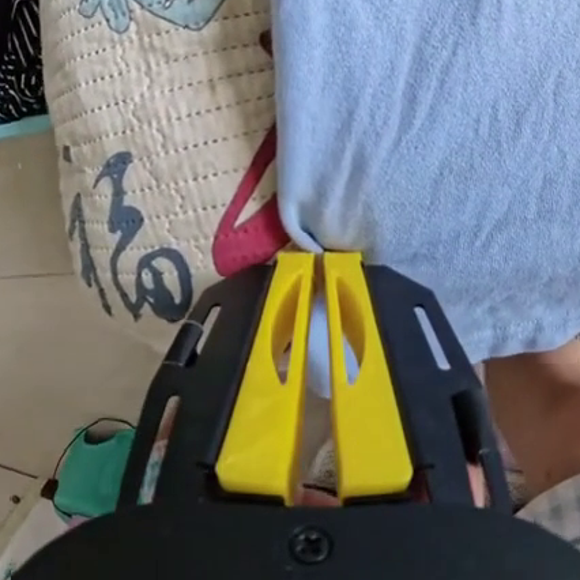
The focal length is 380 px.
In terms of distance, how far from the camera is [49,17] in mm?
158

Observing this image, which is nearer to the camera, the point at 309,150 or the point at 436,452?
the point at 436,452

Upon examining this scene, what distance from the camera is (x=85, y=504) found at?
0.992m

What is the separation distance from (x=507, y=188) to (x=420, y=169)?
38 millimetres

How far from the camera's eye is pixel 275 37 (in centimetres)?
11.5

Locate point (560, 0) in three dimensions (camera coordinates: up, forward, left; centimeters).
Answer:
(11.3, 10.0, -10.7)

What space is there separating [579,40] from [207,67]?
0.539 feet

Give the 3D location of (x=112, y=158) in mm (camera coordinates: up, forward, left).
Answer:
(63, 174, 90)

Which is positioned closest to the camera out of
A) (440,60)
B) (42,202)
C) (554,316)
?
(440,60)

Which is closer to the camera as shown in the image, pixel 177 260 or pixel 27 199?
pixel 177 260

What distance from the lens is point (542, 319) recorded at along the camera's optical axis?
16.3 cm

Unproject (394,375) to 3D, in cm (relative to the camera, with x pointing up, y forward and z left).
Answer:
(-1.9, 8.1, -2.2)

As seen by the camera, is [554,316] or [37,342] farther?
[37,342]

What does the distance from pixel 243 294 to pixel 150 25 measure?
0.461 feet

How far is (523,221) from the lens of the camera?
140mm

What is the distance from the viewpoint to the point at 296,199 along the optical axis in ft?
0.480

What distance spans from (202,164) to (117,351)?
1006mm

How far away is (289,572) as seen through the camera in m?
0.047

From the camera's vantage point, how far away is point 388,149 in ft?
0.431

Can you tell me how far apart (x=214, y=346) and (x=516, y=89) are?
0.140 m

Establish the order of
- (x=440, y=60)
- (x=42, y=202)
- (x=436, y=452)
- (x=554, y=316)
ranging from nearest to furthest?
1. (x=436, y=452)
2. (x=440, y=60)
3. (x=554, y=316)
4. (x=42, y=202)

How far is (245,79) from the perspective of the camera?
0.154 meters

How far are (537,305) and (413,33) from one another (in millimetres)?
135
